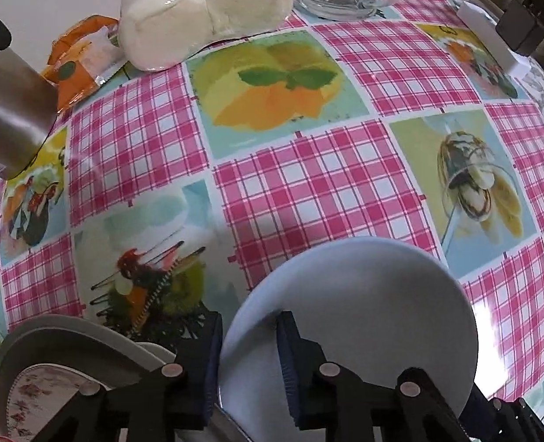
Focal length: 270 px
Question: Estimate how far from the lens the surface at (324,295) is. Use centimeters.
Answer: Approximately 12.5 cm.

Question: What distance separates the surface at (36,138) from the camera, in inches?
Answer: Approximately 7.4 in.

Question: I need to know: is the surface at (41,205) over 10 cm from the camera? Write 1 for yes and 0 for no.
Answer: 1

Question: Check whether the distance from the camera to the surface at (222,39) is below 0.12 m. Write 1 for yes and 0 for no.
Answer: 0

